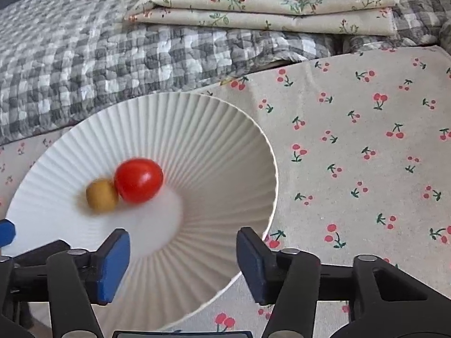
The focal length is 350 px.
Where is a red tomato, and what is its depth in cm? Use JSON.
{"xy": [139, 177], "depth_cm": 26.8}
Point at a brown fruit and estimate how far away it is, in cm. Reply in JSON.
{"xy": [100, 195], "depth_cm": 27.4}
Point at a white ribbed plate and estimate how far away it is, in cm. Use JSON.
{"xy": [215, 158], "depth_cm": 26.7}
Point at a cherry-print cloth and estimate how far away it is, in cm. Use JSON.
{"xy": [399, 162], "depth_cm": 22.9}
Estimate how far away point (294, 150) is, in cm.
27.8
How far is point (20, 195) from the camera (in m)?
0.282
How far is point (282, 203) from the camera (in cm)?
24.9
